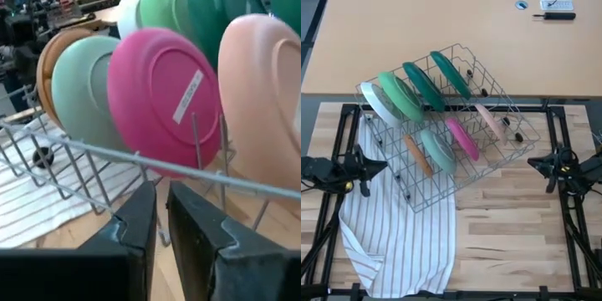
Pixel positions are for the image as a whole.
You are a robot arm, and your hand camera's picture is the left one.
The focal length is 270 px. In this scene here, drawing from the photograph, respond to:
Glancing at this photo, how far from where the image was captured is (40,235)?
0.376 meters

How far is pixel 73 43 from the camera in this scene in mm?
363

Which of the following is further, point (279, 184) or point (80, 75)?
point (80, 75)

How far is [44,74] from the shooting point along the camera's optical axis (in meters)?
0.374

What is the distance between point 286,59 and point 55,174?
0.411 m

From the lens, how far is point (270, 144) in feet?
0.684

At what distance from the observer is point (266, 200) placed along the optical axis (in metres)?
0.344

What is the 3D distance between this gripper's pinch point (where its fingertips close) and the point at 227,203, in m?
0.268

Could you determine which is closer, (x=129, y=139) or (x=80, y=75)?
(x=129, y=139)

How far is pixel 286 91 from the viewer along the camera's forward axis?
23.3 cm

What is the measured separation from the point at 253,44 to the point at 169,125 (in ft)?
0.422

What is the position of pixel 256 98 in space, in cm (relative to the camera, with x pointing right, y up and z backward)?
(7.9, 3.9, -20.7)

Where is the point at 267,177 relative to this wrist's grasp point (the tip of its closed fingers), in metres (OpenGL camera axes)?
(0.086, -0.004, -0.108)

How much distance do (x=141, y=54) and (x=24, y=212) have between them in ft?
1.010

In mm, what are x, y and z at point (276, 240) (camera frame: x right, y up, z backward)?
(135, -97, -298)

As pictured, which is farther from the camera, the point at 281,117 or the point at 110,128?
the point at 110,128

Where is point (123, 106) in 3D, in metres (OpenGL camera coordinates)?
(-0.029, 0.046, -0.284)

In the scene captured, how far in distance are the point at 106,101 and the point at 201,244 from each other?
296mm

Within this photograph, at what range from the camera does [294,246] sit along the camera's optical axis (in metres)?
0.287

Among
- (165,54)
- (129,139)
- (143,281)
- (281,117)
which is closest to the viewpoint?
(143,281)

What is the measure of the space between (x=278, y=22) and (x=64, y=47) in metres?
0.275

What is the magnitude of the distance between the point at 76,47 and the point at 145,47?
0.333ft

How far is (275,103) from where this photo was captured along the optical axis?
21.6 cm

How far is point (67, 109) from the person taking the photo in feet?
1.097

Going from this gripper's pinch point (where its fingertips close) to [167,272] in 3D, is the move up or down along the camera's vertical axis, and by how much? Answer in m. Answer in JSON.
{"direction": "down", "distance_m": 0.114}

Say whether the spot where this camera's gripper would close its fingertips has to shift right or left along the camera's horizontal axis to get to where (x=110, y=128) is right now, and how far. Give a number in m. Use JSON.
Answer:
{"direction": "left", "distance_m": 0.057}

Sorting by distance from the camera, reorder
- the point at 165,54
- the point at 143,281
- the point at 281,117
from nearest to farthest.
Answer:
1. the point at 143,281
2. the point at 281,117
3. the point at 165,54
